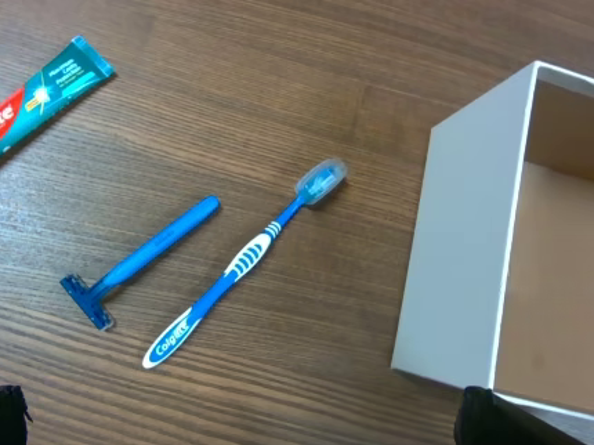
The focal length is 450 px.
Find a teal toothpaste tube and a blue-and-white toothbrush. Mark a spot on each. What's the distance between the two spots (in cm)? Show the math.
Teal toothpaste tube: at (79, 69), depth ≈ 29.6 cm
Blue-and-white toothbrush: at (323, 177), depth ≈ 30.3 cm
Difference across the image ≈ 17.8 cm
Depth difference = 30.3 - 29.6 = 0.7 cm
Distance = √(difference across the image² + depth difference²) = √(17.8² + 0.7²) = 17.8 cm
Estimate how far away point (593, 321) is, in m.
0.346
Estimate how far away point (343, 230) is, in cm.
32.3
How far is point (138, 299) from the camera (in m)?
0.294
